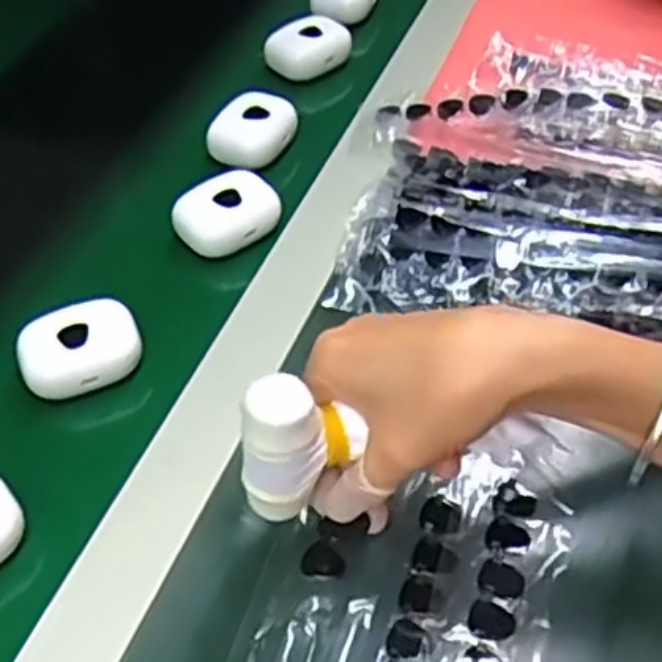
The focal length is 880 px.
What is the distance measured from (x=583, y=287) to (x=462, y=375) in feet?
0.514

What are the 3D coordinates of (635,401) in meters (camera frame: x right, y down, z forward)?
(0.101, 0.023, 0.295)

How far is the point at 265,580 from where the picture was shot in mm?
359

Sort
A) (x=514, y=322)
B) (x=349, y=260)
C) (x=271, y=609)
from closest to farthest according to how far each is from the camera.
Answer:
(x=514, y=322) < (x=271, y=609) < (x=349, y=260)

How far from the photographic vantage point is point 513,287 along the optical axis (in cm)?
43.3

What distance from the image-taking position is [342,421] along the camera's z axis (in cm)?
32.7

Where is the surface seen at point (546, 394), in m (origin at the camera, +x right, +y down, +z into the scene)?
(0.072, 0.021, 0.296)

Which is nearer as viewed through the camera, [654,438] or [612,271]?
[654,438]

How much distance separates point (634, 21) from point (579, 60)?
4.26 inches

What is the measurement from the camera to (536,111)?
52.2cm

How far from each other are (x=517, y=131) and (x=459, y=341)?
0.887ft

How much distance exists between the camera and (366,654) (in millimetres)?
336

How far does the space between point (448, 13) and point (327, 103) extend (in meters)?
0.174

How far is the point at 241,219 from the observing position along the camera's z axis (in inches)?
19.29

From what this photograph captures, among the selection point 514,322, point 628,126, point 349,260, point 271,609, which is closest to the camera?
point 514,322

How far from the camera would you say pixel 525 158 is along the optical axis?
52.6 cm

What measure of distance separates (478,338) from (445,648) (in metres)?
0.125

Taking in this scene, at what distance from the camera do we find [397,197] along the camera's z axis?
46.0 centimetres

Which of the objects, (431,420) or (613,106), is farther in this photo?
(613,106)

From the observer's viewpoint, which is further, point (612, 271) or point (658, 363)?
point (612, 271)

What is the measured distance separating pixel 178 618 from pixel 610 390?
189 millimetres

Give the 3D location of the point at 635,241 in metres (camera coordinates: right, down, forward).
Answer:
(0.141, -0.041, 0.412)

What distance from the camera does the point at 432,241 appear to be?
0.442m
